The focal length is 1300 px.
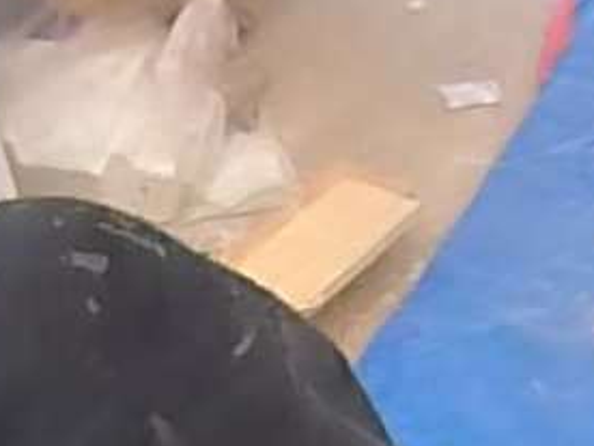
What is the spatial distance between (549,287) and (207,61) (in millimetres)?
395

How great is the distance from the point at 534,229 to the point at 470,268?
7.5cm

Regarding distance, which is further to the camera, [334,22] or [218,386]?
[334,22]

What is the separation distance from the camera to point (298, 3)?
4.692 ft

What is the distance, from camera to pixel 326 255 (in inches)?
40.26

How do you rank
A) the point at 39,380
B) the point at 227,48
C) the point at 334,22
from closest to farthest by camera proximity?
1. the point at 39,380
2. the point at 227,48
3. the point at 334,22

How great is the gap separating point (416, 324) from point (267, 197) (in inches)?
9.98

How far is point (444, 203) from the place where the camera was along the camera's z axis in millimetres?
1115

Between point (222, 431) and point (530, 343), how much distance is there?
63.3 centimetres

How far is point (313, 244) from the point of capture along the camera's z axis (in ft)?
3.385

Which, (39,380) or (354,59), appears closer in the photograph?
(39,380)

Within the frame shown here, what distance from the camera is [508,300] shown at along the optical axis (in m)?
1.005

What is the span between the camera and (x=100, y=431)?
338 millimetres

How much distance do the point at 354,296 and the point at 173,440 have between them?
2.225 ft

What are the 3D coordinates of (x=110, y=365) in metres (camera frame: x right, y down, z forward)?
(-0.049, 0.037, 0.342)

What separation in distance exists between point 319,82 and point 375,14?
0.460ft

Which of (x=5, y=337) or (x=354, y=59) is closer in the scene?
(x=5, y=337)

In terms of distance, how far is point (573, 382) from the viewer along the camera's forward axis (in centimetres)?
93.4

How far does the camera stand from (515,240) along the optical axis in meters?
1.059

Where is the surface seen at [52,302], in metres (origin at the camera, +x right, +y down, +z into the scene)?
(-0.064, 0.021, 0.342)

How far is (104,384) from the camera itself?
0.341 meters

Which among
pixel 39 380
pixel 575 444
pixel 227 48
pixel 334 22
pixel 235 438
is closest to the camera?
pixel 39 380

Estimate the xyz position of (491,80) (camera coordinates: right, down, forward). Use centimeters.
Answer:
(18.8, -13.7, 125.7)
